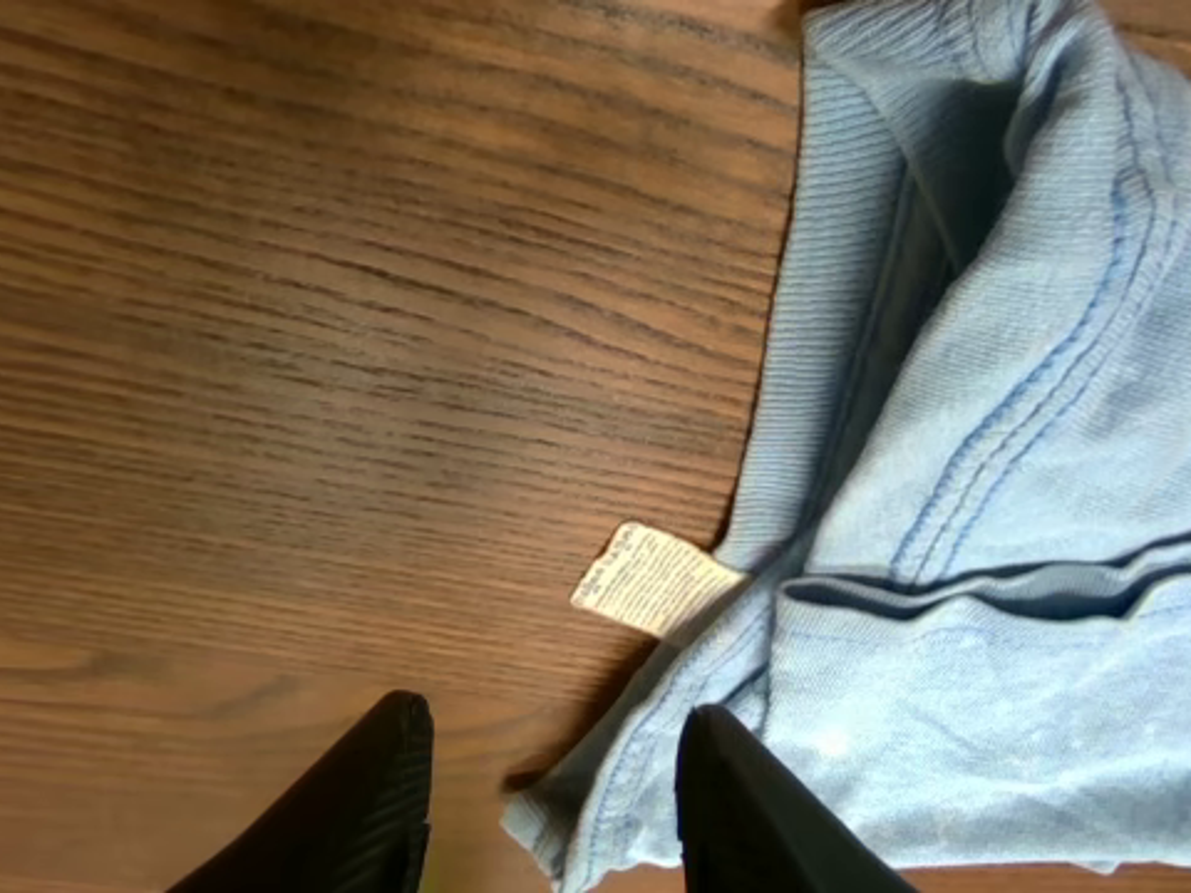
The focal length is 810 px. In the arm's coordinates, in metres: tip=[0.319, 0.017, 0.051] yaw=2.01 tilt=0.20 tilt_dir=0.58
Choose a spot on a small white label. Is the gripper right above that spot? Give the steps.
Small white label: pixel (653, 579)
Where the gripper would land: (548, 433)
Gap right in the image ≈ 0.021 m
Gap up in the image ≈ -0.038 m
Image right, in the arm's axes = (cos(yaw), sin(yaw)) = (cos(2.01), sin(2.01)) = (-0.425, 0.905)
Image up, in the arm's axes = (-sin(yaw), cos(yaw)) = (-0.905, -0.425)
Move = gap right · image right + gap up · image up = 0.021 · (-0.425, 0.905) + (-0.038) · (-0.905, -0.425) = (0.025, 0.035) m
Target = tip + move = (0.319, 0.017) + (0.025, 0.035) = (0.344, 0.052) m
Length of the move = √(0.025² + 0.035²) = 0.043 m
Lined up (within 0.02 m)? 0.043 ≥ 0.02, so no
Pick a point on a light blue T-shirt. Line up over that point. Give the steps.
Light blue T-shirt: pixel (1030, 643)
Where the gripper would land: (548, 433)
Gap right in the image ≈ 0.095 m
Gap up in the image ≈ -0.042 m
Image right, in the arm's axes = (cos(yaw), sin(yaw)) = (cos(2.01), sin(2.01)) = (-0.425, 0.905)
Image up, in the arm's axes = (-sin(yaw), cos(yaw)) = (-0.905, -0.425)
Move = gap right · image right + gap up · image up = 0.095 · (-0.425, 0.905) + (-0.042) · (-0.905, -0.425) = (-0.002, 0.104) m
Target = tip + move = (0.319, 0.017) + (-0.002, 0.104) = (0.317, 0.121) m
Length of the move = √((-0.002)² + 0.104²) = 0.104 m
Lined up to begin with (within 0.02 m)? 0.104 ≥ 0.02, so no
